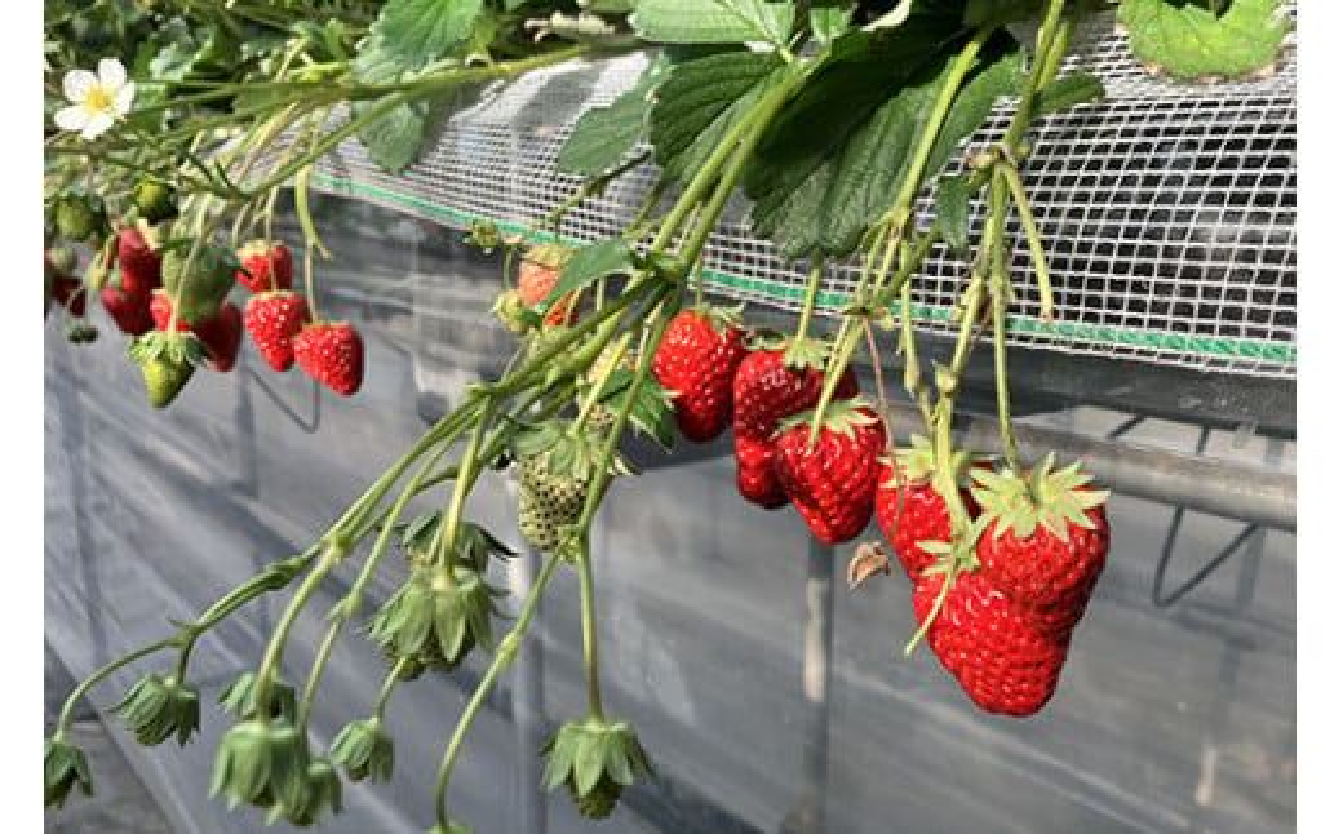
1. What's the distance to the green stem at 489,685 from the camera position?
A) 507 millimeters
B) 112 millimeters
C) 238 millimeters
A)
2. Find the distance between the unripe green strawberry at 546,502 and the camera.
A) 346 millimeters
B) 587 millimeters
B)
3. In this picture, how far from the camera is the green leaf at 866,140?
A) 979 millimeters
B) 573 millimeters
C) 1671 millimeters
B)
